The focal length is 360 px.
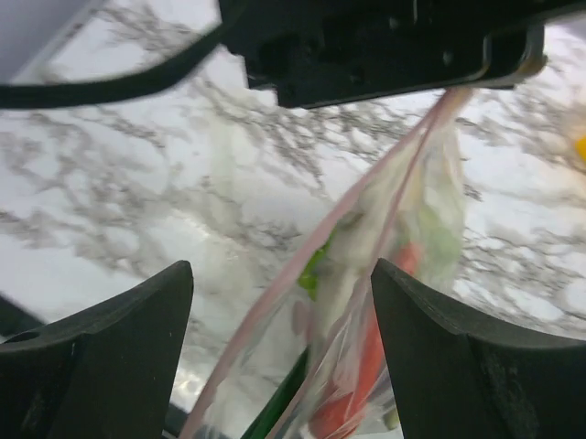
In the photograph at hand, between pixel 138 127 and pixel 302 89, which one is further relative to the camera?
pixel 138 127

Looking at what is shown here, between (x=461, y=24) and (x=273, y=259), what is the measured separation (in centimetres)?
35.6

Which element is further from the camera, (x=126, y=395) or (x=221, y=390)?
(x=221, y=390)

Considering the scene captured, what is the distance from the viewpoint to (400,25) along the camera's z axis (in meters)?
0.067

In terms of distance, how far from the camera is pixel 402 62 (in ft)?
0.234

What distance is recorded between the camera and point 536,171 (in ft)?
1.534

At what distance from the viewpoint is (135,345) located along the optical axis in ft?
0.314

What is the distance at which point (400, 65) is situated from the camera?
0.236ft

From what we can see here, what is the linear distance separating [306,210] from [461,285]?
201 mm

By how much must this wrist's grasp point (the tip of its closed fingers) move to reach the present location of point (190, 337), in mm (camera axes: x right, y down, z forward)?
(-104, 103, 227)

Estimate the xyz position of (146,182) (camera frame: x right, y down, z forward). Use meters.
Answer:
(-0.172, -0.045, 0.414)

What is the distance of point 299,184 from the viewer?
43.1cm

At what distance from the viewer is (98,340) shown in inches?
3.06

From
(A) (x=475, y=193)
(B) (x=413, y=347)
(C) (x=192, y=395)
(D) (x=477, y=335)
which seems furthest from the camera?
(A) (x=475, y=193)

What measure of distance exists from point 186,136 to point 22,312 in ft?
0.842

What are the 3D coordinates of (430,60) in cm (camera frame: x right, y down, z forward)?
(2.6, -3.1, 6.8)

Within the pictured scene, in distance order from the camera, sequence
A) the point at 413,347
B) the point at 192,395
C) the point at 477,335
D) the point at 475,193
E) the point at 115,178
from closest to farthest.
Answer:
the point at 477,335 → the point at 413,347 → the point at 192,395 → the point at 115,178 → the point at 475,193

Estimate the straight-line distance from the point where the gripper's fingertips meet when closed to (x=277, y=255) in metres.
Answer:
0.259

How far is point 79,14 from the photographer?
470mm

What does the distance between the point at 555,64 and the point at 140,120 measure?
583 millimetres

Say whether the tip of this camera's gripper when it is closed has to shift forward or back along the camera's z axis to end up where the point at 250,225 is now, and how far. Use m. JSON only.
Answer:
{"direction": "forward", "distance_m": 0.264}

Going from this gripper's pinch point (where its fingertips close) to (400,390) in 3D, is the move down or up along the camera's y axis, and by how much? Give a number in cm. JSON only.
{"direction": "down", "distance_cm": 3.2}

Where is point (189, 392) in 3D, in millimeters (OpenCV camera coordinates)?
(-107, 174, 363)

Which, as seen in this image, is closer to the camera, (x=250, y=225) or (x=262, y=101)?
(x=250, y=225)

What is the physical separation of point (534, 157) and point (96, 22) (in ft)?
1.978

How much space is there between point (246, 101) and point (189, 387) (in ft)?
1.105

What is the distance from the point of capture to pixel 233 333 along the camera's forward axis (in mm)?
381
